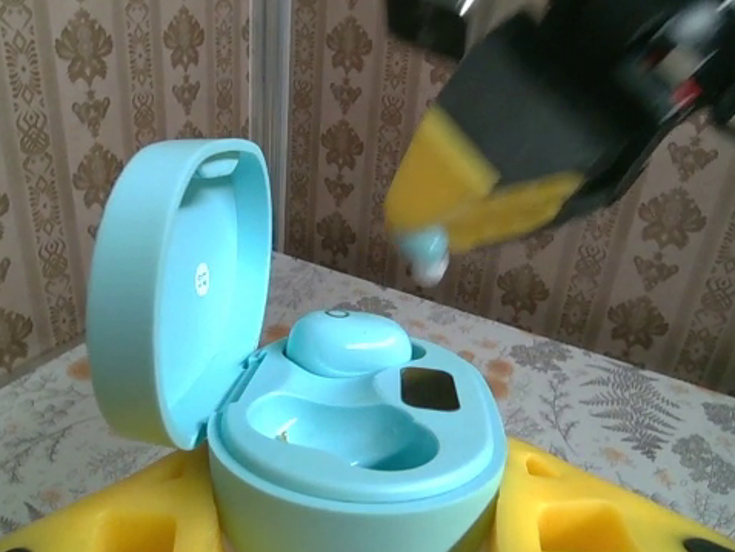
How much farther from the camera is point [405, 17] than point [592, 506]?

roughly 18 centimeters

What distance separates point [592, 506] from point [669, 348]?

roughly 74 centimeters

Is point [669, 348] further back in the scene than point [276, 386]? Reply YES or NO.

YES

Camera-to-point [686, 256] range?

roughly 68 centimeters

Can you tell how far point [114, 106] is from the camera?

roughly 63 centimeters

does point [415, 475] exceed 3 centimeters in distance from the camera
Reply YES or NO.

YES

